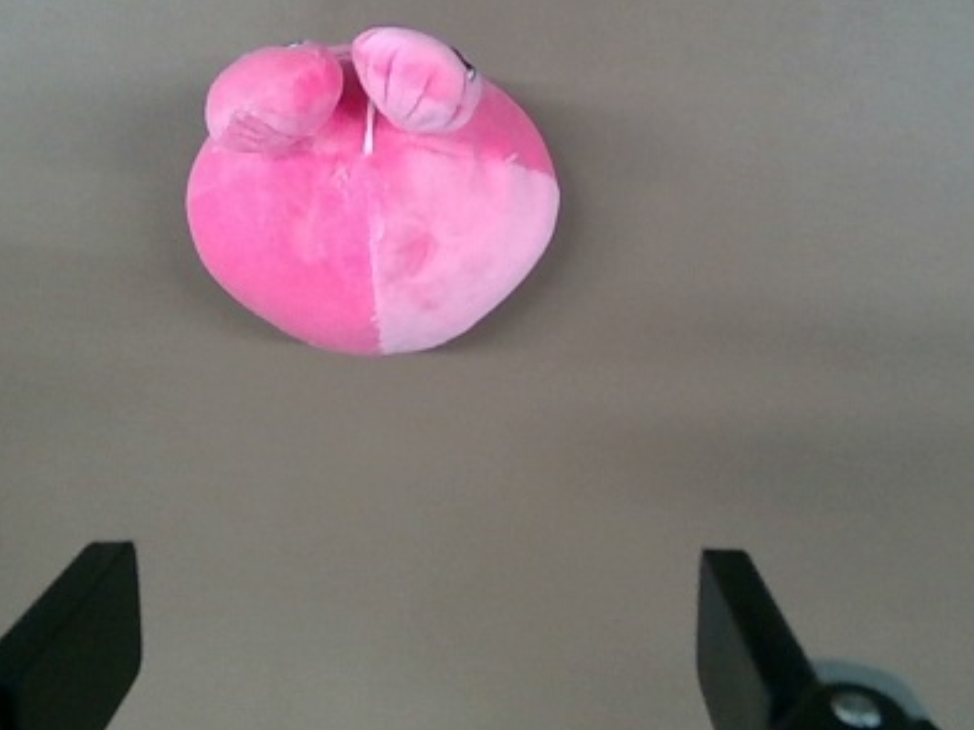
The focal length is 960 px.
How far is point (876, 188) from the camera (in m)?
0.571
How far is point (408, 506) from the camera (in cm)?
58.9
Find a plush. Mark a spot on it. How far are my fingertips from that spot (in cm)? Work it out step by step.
Where the fingertips would meet: at (429, 573), depth ≈ 16.4 cm
Plush: at (373, 186), depth ≈ 42.6 cm
Ahead = object depth - fingertip depth = 42.6 - 16.4 = 26.2 cm
Right of the fingertips ≈ -4.2 cm
Down from the fingertips ≈ -7.7 cm
Total distance = sqrt(ahead^2 + right^2 + down^2) = sqrt(26.2^2 + (-4.2)^2 + (-7.7)^2) = 27.6 cm
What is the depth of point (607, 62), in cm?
55.7
